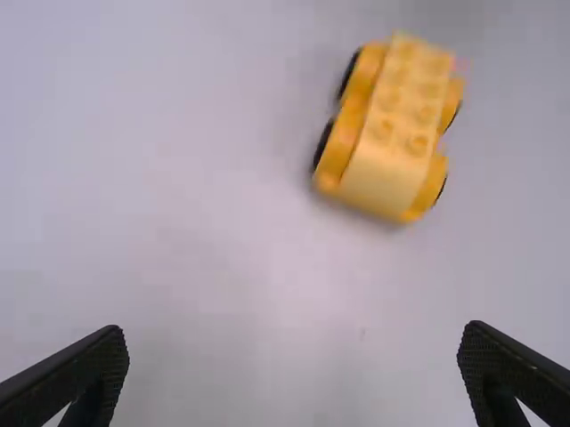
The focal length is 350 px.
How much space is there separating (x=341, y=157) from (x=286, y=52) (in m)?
0.090

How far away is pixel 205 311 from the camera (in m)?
0.153

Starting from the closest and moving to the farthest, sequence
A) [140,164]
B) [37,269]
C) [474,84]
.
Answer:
[37,269]
[140,164]
[474,84]

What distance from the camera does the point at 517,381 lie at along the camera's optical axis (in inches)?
2.82

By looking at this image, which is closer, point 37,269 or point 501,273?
point 37,269

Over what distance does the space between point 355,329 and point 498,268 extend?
8.6cm

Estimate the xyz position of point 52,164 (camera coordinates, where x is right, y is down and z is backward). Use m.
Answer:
(-0.114, -0.025, -0.162)

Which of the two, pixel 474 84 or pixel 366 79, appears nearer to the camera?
pixel 366 79

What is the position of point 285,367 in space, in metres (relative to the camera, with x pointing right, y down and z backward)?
(-0.003, 0.066, -0.151)

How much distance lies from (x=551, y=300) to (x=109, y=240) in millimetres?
223

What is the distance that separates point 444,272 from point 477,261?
0.021 m

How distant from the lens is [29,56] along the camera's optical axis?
0.178 meters

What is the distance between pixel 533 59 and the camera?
23.5 cm

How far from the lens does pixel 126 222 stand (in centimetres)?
16.0

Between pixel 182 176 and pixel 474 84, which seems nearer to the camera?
pixel 182 176

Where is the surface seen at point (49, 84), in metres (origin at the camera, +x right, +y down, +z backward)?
(-0.123, -0.067, -0.175)

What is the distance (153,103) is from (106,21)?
60 millimetres

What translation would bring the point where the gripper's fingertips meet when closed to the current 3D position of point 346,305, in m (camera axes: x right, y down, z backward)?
(0.025, 0.007, -0.069)

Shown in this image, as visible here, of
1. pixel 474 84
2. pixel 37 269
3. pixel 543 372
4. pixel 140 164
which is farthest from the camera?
pixel 474 84

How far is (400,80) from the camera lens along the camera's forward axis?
0.523 ft

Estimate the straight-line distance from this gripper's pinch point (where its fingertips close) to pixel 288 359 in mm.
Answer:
64

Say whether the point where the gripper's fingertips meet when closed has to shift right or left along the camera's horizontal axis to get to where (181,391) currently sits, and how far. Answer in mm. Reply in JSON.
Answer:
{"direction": "left", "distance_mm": 46}

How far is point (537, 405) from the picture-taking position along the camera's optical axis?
66mm

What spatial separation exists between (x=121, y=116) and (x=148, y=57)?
0.039 m

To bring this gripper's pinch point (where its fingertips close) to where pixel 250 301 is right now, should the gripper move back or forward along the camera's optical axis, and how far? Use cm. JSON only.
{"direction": "forward", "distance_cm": 6.3}

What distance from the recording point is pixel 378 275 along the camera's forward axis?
0.559 ft

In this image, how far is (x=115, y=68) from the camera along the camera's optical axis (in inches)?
7.23
